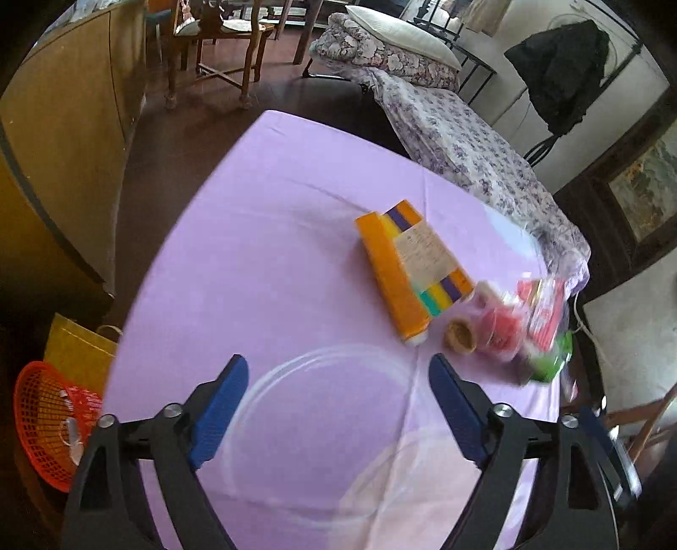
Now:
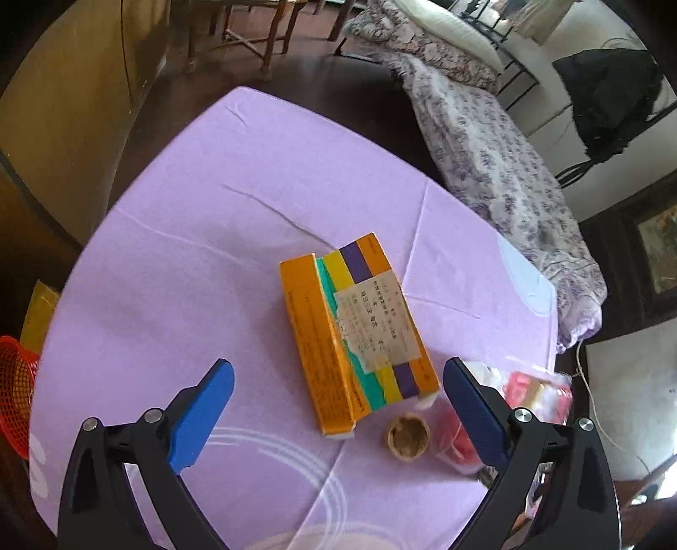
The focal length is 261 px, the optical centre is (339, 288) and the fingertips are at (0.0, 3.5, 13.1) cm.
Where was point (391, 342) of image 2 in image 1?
[434, 266]
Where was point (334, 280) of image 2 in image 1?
[386, 233]
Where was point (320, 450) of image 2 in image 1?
[404, 355]
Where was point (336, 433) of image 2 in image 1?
[415, 334]
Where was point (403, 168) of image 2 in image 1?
[403, 160]
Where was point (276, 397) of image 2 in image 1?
[366, 316]
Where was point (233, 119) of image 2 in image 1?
[275, 134]
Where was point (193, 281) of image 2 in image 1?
[286, 243]
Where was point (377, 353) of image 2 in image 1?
[426, 276]
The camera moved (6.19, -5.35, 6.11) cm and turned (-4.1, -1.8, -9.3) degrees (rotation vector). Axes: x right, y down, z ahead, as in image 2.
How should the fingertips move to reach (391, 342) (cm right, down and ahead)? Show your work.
Match in image 1: (434, 266)
Lens distortion: small
Without the rotation = (434, 266) rotated by (4.1, 1.8, 9.3) degrees = (448, 263)
Parallax in y = 263 - 342 = -79 px
Pixels from centre = 263 - 288 = -25 px
Depth = (focal length * move down - pixels from centre * move ahead) / parallax = (261 * (-5.35) - (-25) * 6.11) / (-79) = (-1396.35 - (-152.75)) / (-79) = -1243.6 / (-79) = 15.7 cm
Right of the camera = (x - centre x) * depth / focal length = (391 - 339) * 15.7 / 261 = 3.1 cm
Down from the camera = (y - centre y) * depth / focal length = (342 - 288) * 15.7 / 261 = 3.2 cm
From the fingertips = (right, down, depth) - fingertips = (3.1, 3.2, 15.7) - (0.0, 3.5, 13.1) = (3.1, -0.3, 2.6) cm
Would the fingertips close on that exact spot? no
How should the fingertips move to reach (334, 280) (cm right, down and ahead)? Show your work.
Match in image 1: (386, 233)
Lens distortion: small
Without the rotation = (386, 233) rotated by (4.1, 1.8, 9.3) degrees = (405, 222)
Parallax in x = 405 - 334 = 71 px
Pixels from centre = 405 - 339 = 66 px
Depth = (focal length * move right - pixels from centre * move ahead) / parallax = (261 * 6.19 - 66 * 6.11) / 71 = (1615.59 - 403.26) / 71 = 1212.33 / 71 = 17.1 cm
Right of the camera = (x - centre x) * depth / focal length = (334 - 339) * 17.1 / 261 = -0.3 cm
Down from the camera = (y - centre y) * depth / focal length = (280 - 288) * 17.1 / 261 = -0.5 cm
From the fingertips = (right, down, depth) - fingertips = (-0.3, -0.5, 17.1) - (0.0, 3.5, 13.1) = (-0.3, -4.0, 4.0) cm
Would the fingertips close on that exact spot? no
